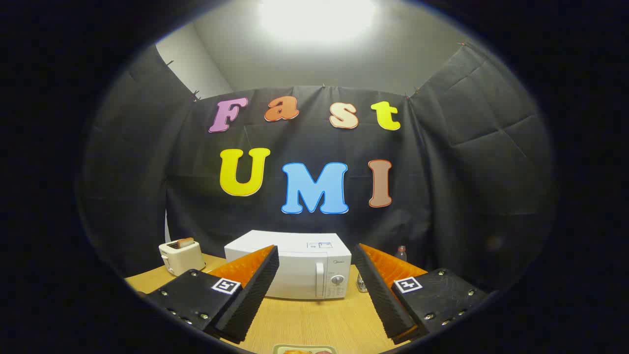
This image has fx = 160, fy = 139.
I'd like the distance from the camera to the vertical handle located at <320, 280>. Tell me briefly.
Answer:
Maybe 399 mm.
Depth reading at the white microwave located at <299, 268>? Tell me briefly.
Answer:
I'd say 406 mm.
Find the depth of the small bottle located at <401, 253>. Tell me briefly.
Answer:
Maybe 488 mm.
